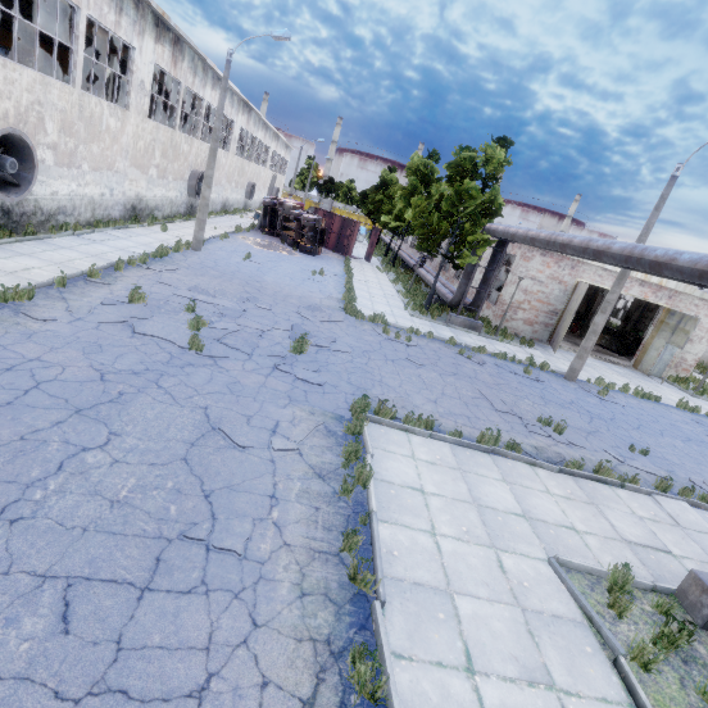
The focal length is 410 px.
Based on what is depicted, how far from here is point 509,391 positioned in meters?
14.3

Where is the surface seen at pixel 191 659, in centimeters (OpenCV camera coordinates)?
(-154, 289, 391)

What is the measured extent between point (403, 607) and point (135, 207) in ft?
78.0

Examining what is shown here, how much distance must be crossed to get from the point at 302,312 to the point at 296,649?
483 inches

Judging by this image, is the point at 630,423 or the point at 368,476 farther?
the point at 630,423

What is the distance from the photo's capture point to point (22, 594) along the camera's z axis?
394 cm

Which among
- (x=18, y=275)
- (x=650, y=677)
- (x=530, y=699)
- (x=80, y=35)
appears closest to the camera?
(x=530, y=699)

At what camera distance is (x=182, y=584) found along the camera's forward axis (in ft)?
14.9

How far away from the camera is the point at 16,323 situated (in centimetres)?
851

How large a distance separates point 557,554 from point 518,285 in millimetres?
16931

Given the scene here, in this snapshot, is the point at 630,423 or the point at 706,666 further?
the point at 630,423

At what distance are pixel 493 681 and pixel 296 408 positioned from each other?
219 inches

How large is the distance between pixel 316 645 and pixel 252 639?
2.23 ft

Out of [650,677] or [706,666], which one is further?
[706,666]

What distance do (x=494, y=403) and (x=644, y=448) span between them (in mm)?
4913

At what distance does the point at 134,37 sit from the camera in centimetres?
1753

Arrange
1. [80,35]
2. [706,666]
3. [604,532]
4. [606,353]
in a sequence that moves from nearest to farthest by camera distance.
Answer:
[706,666], [604,532], [80,35], [606,353]

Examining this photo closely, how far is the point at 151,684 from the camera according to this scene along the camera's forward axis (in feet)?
12.0

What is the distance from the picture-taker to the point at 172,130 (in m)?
23.7

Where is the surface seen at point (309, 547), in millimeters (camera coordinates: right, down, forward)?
(-603, 2582, 5567)

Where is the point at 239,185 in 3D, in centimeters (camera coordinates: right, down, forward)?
(-1200, -1761, 4181)

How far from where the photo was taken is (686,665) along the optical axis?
5770 millimetres

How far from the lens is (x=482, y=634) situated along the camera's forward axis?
518 cm
